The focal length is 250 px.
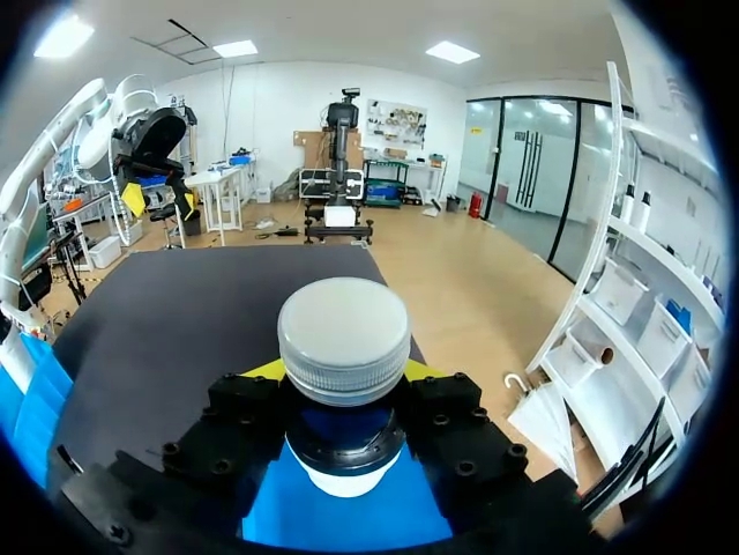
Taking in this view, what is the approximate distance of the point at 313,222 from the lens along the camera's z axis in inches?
113.01

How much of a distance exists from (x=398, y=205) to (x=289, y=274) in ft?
11.768

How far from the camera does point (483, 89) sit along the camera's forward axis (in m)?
3.086

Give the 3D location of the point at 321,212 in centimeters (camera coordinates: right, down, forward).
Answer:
(-40.6, -68.4, 277.8)

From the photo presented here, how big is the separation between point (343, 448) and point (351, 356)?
0.146ft

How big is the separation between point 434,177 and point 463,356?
3.784 metres

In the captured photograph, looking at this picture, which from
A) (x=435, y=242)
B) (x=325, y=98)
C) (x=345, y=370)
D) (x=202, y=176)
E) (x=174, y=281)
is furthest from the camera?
(x=325, y=98)

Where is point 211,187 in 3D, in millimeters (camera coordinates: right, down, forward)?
(-1776, -1020, 2505)

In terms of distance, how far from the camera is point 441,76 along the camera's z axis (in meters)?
3.201

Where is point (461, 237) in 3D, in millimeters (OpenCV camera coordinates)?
(1348, -428, 2927)

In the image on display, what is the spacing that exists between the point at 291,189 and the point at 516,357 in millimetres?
3682

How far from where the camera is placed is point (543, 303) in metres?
1.757

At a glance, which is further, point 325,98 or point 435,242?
point 325,98

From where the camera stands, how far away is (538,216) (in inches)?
107.06

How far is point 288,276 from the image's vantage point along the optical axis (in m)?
0.460

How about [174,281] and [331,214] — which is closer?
[174,281]

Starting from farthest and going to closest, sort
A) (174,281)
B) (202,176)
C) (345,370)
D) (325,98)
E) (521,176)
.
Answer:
1. (325,98)
2. (521,176)
3. (202,176)
4. (174,281)
5. (345,370)

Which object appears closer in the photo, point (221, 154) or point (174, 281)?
point (174, 281)

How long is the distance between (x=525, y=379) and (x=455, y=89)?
4.826m

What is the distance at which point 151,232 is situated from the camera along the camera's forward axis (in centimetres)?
233.1

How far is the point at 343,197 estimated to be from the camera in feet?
7.947

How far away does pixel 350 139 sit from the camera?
3.119 meters

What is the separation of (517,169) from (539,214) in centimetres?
82.3
